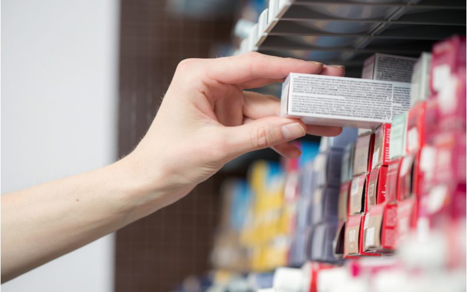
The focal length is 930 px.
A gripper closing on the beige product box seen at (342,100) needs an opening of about 4cm.
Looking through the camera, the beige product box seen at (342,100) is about 76cm away.
